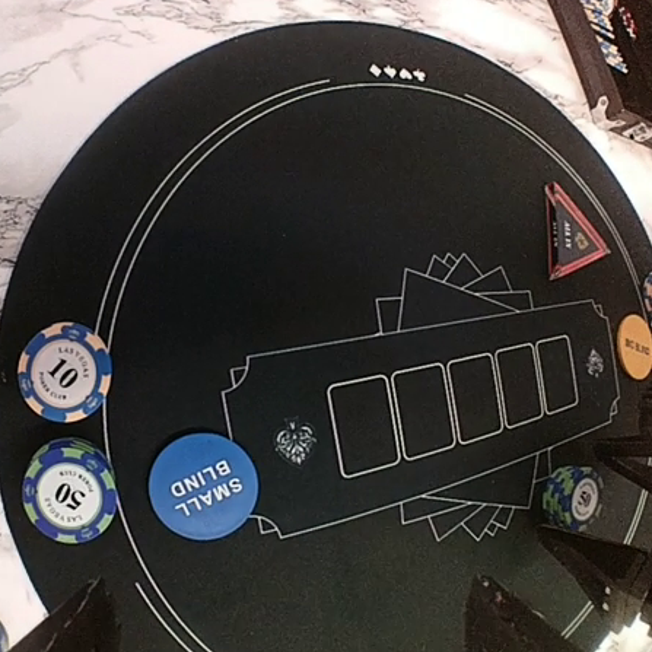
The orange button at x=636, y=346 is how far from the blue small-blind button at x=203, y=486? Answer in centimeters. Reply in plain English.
Straight-line distance, the blue small-blind button at x=203, y=486 to the orange button at x=636, y=346: 32.1 centimeters.
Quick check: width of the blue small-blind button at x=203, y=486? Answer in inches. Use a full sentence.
The blue small-blind button at x=203, y=486 has a width of 1.9 inches.
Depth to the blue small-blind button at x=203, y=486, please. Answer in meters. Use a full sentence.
From where the picture was taken, the blue small-blind button at x=203, y=486 is about 0.210 meters away.
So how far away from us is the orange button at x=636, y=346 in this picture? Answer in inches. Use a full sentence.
The distance between the lens and the orange button at x=636, y=346 is 12.0 inches.
